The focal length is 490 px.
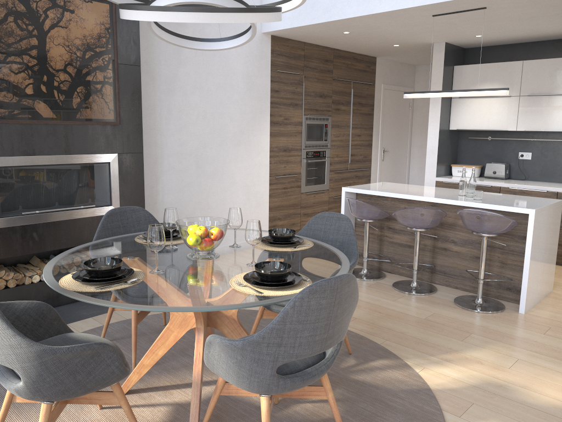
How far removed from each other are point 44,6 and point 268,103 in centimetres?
273

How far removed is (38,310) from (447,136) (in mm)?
5374

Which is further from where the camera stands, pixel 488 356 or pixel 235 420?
pixel 488 356

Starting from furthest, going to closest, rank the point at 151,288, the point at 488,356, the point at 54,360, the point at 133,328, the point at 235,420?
the point at 488,356
the point at 133,328
the point at 235,420
the point at 151,288
the point at 54,360

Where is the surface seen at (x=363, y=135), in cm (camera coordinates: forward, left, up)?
(727, -123, 112)

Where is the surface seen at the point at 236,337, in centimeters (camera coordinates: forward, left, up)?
(258, 23, -67)

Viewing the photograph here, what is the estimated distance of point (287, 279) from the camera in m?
2.12

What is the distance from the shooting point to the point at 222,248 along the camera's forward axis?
2700 millimetres

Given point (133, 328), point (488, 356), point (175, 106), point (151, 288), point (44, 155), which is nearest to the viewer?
point (151, 288)

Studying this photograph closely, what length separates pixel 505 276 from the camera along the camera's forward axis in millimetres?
4167

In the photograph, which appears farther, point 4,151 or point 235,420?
point 4,151

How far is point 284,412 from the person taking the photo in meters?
2.48

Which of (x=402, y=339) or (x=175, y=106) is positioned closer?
(x=402, y=339)

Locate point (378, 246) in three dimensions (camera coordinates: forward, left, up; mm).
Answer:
(5011, -1009, -370)

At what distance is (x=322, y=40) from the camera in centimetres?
594

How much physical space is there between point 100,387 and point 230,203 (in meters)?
3.65

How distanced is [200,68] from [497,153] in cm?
387

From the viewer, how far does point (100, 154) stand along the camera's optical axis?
3.99 m

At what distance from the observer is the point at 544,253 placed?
4113mm

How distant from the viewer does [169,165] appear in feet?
16.0

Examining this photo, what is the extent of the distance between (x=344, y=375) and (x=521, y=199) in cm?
250

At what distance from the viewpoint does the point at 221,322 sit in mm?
2561

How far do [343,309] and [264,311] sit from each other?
124 cm
